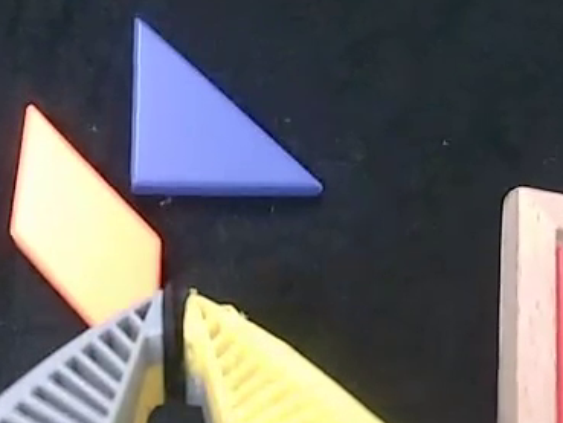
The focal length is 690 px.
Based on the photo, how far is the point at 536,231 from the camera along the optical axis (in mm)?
191

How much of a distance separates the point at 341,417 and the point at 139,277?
81mm

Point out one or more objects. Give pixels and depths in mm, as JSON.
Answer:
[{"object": "purple triangle", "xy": [196, 135], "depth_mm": 181}, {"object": "orange parallelogram", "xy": [81, 219], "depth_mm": 167}]

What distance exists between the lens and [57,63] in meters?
0.19

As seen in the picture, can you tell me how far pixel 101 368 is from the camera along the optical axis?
107 mm

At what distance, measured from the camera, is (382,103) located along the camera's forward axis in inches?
7.86

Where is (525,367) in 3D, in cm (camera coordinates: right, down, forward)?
(5.9, 3.8, 17.6)

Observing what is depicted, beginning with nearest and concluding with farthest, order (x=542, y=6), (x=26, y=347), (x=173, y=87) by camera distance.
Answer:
(x=26, y=347)
(x=173, y=87)
(x=542, y=6)

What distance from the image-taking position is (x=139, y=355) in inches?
4.33

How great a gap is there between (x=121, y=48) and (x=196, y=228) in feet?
0.19

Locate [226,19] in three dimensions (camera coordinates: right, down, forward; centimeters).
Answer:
(-1.6, -5.6, 20.0)

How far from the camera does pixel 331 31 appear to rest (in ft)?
0.67

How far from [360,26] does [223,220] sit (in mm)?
73

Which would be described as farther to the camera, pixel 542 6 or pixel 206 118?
pixel 542 6

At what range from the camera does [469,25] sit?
0.21 m

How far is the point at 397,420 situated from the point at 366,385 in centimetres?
1.1

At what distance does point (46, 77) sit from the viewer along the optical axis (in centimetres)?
18.5

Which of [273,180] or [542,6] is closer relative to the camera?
[273,180]
